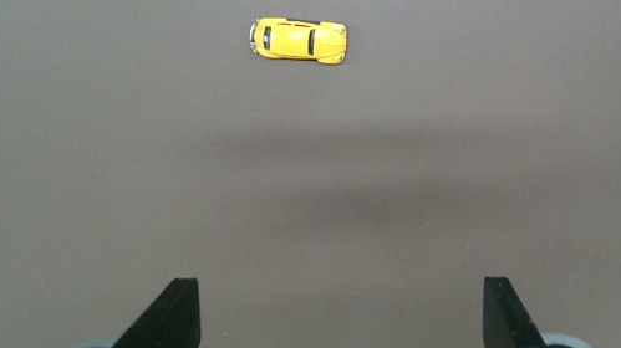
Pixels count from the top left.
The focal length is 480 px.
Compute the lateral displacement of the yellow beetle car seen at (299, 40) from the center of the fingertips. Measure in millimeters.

left by 75

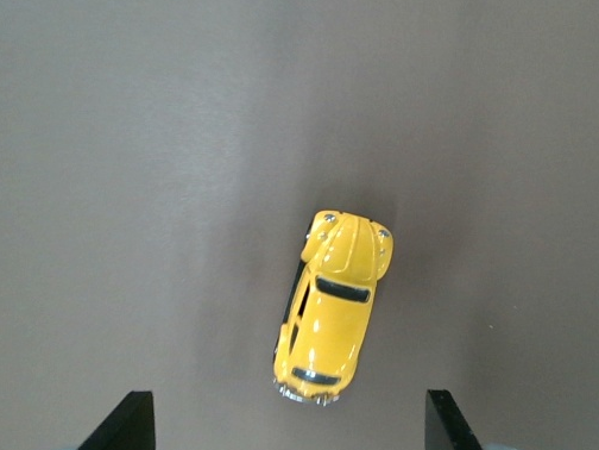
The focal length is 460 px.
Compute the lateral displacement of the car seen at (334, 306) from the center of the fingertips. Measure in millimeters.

right by 17

